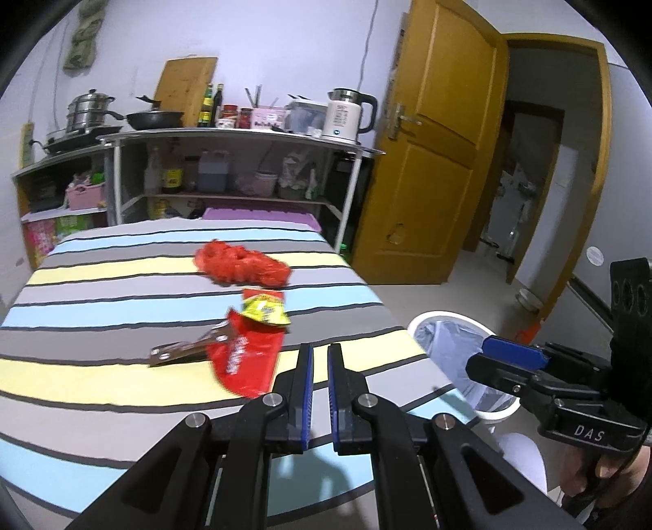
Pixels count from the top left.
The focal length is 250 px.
**How far away from the viewer does the surface at (505, 171) sit?
1: 2.293 m
2: 0.349 m
3: 0.654 m
4: 1.225 m**
1: 2.293 m

**What is the true 3D distance from the surface at (204, 151) to the surface at (453, 188)?
1: 0.648 m
2: 1.359 m
3: 2.850 m**
2: 1.359 m

**Quick one: depth of the surface at (492, 377)?
1: 0.057 m
2: 0.248 m
3: 0.118 m
4: 0.518 m**
3: 0.118 m

**Which has the larger depth value, the surface at (204, 151) or the surface at (531, 204)?
1: the surface at (531, 204)
2: the surface at (204, 151)**
1: the surface at (531, 204)

**Which has the larger distance to the camera, the surface at (213, 214) or the surface at (139, 387)?
1: the surface at (139, 387)
2: the surface at (213, 214)**
2: the surface at (213, 214)

**Now find how far the surface at (505, 171) is from the surface at (531, 204).
1: 0.818 m
2: 0.158 m
3: 0.273 m
4: 0.473 m**
1: 0.818 m

**What's the range from the camera to the surface at (453, 188)?
1: 2.713 m
2: 13.016 m
3: 5.942 m
4: 1.238 m**
4: 1.238 m

